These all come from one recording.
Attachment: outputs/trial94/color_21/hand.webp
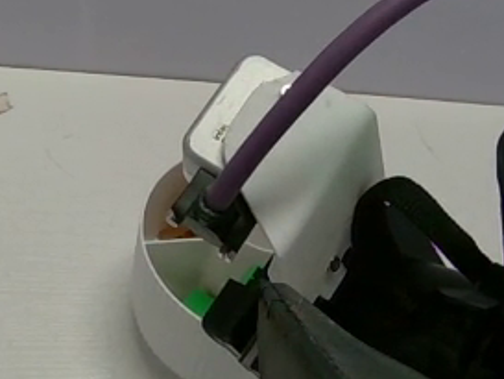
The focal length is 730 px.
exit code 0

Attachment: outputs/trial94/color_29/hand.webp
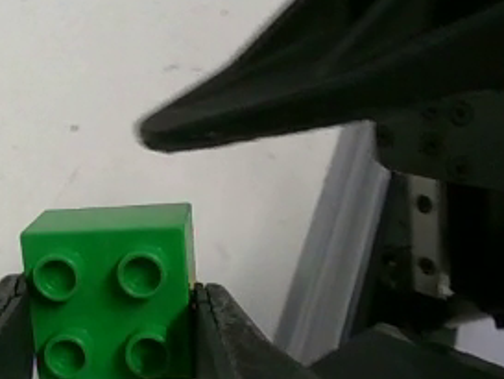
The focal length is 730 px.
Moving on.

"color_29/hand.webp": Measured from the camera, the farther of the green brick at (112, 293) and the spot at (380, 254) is the spot at (380, 254).
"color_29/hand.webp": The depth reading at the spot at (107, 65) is 40.7 centimetres.
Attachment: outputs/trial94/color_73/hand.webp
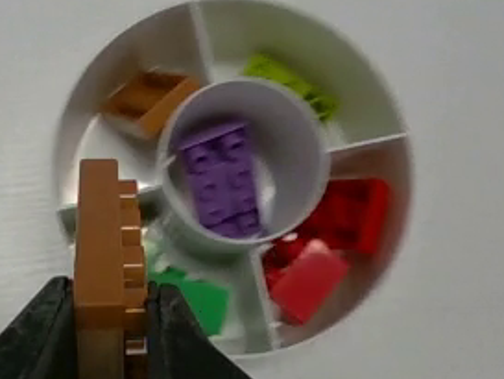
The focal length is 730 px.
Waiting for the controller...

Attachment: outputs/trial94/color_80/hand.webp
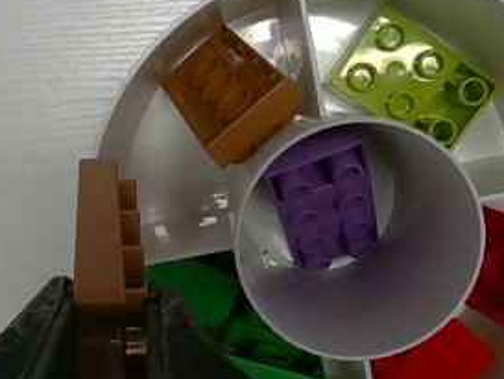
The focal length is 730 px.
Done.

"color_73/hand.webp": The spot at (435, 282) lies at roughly 40.1 centimetres from the camera.
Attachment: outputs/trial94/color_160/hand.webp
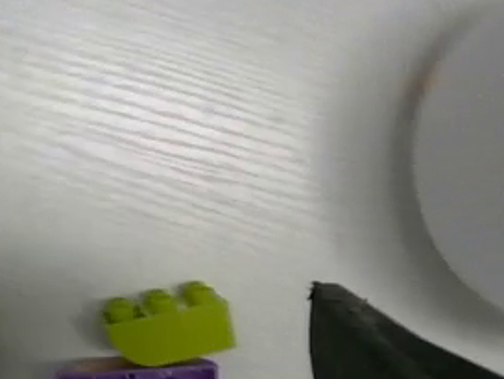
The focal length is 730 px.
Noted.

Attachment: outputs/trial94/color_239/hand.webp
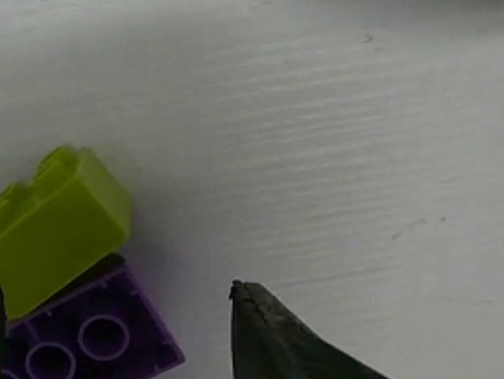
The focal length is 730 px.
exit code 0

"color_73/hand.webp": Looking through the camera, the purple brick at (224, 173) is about 32.2 centimetres away.
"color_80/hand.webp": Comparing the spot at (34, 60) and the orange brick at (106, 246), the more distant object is the spot at (34, 60).
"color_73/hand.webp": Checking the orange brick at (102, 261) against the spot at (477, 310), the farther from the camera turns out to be the spot at (477, 310).
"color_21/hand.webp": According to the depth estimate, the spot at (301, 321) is 11.8 centimetres from the camera.
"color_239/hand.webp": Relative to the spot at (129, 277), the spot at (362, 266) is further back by 3.5 centimetres.
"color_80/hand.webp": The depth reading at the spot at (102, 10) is 29.3 centimetres.
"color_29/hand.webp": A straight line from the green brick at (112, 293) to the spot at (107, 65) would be 29.3 centimetres long.
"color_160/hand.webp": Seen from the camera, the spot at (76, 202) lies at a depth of 28.8 centimetres.
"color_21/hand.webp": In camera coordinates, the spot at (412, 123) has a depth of 69.2 centimetres.
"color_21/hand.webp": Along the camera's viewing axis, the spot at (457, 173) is 65.9 centimetres out.
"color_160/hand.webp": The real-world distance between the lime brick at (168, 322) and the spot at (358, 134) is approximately 11.9 centimetres.
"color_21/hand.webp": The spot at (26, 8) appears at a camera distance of 58.8 centimetres.
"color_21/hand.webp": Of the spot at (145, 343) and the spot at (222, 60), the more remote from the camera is the spot at (222, 60).
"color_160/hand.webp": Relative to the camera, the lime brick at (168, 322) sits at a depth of 26.9 centimetres.
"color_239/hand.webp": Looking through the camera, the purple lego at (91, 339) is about 18.3 centimetres away.
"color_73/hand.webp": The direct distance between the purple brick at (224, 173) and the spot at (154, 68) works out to 6.6 centimetres.
